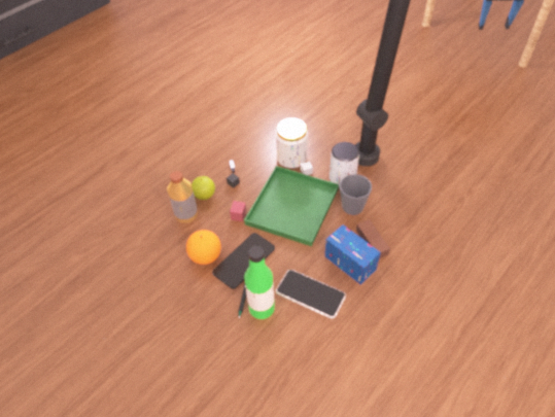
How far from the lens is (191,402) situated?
3.554ft

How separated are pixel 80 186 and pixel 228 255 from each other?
1.611ft

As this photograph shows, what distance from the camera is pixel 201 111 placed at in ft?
5.449

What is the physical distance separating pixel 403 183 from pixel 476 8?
0.975 meters

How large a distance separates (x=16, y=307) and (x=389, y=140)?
1.092 metres

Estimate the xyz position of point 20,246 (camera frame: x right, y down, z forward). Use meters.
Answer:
(-0.658, 0.098, 1.348)

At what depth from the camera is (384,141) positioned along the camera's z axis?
155.7 cm

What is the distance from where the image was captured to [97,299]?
1.245 m

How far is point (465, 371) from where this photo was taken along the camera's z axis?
43.59 inches

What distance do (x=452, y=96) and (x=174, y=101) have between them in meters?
0.894

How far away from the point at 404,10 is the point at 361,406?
85.5cm

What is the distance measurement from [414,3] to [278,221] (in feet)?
3.875

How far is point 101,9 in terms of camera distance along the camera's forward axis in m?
2.049

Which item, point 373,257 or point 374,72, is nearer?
point 373,257

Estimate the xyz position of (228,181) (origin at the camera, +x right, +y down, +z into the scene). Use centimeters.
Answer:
(-13.6, -7.4, 145.1)

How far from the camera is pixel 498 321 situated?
3.865 feet

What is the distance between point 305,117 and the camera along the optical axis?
1.631 metres

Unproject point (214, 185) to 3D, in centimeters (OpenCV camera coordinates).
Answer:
(-16.9, -6.1, 141.7)

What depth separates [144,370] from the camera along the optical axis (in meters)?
1.130
